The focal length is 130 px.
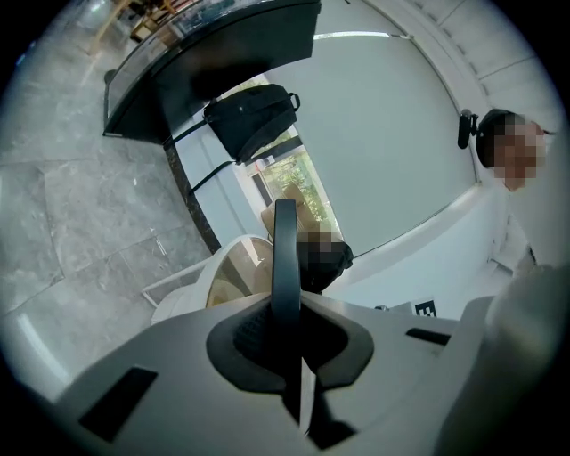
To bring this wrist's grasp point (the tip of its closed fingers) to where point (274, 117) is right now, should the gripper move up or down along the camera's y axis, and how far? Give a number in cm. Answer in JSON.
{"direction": "up", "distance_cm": 66.3}

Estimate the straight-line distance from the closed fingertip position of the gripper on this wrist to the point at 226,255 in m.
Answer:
0.188

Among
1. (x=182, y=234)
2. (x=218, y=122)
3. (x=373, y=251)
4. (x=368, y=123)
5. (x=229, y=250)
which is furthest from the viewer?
(x=373, y=251)

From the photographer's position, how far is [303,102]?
2.306ft

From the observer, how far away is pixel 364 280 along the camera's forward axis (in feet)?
2.452

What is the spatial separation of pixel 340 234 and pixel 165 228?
3.504 feet

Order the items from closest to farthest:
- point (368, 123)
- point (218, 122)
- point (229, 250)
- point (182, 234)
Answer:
point (229, 250) → point (218, 122) → point (182, 234) → point (368, 123)

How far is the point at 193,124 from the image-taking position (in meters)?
0.600

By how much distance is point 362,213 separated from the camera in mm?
864

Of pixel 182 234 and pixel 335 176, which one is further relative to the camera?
pixel 335 176

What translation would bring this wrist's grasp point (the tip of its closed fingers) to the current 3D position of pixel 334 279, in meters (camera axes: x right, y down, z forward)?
(0.237, 0.215, 0.514)

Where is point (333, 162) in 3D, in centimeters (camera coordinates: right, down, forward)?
(31.1, -40.7, 79.4)

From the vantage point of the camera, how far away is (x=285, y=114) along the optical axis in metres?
0.647

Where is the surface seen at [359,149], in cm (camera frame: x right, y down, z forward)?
(49.2, -50.9, 75.9)

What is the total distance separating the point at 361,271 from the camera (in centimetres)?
82.8

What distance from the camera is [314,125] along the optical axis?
2.430 feet

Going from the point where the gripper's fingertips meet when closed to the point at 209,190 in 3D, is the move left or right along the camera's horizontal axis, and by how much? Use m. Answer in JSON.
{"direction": "left", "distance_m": 0.427}

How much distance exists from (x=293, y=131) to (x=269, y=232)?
0.683 m

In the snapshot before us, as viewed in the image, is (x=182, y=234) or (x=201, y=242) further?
(x=201, y=242)

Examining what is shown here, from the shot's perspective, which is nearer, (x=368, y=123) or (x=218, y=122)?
(x=218, y=122)

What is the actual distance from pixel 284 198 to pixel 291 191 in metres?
0.052

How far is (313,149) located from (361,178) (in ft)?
1.226

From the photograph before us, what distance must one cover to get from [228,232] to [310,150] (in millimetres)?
710

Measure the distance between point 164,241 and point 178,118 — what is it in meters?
0.695

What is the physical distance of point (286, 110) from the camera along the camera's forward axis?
25.23 inches

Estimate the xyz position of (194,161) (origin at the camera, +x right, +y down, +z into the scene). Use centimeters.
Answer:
(-52.2, -37.0, 64.9)

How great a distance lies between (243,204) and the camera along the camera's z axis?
2.215 feet
